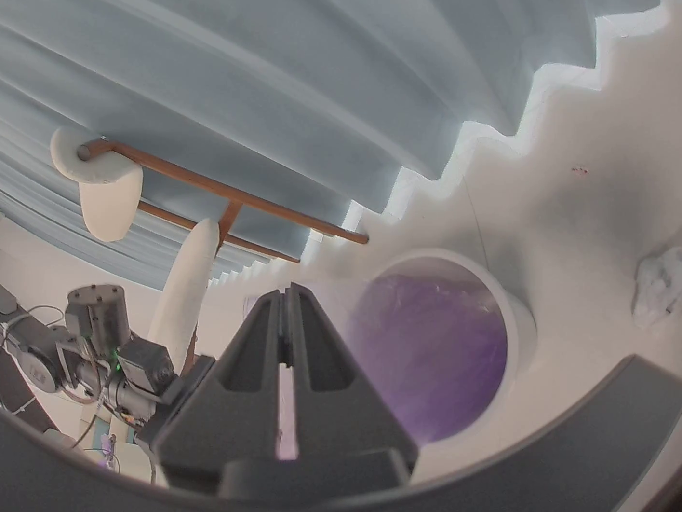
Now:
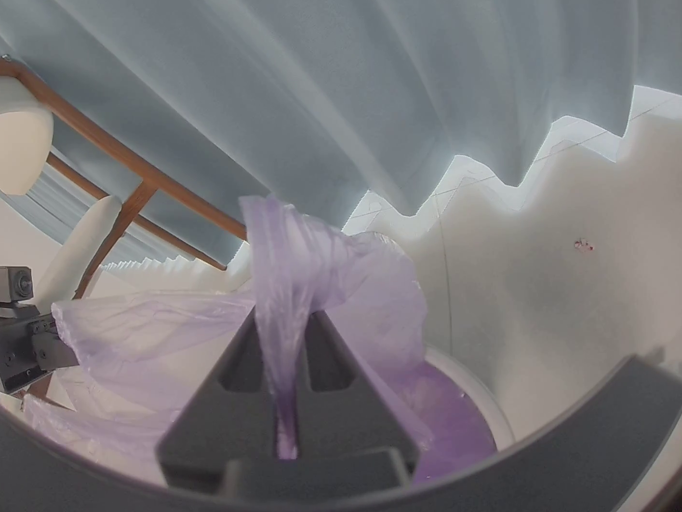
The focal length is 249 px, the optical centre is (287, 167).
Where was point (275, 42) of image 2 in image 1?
[308, 84]
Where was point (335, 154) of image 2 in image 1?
[368, 146]
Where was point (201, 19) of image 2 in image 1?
[247, 77]
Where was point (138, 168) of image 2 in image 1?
[225, 193]
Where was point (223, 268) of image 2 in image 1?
[297, 260]
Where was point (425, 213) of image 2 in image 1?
[450, 173]
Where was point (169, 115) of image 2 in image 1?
[236, 148]
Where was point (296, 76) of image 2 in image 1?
[327, 102]
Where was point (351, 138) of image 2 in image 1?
[377, 133]
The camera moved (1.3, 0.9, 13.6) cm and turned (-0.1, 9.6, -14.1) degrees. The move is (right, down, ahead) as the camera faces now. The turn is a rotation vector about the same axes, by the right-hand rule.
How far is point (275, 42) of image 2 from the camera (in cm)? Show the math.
In image 1: (308, 84)
Lens distortion: too large to triangulate
Estimated depth ≈ 26.4 cm
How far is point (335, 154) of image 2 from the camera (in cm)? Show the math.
In image 1: (368, 146)
Lens distortion: small
Corrected for the turn = (368, 146) rotated by (0.1, -9.6, 14.1) degrees = (327, 161)
Disparity in x = 327 - 335 = -8 px, too small to triangulate
Estimated depth ≈ 44.6 cm
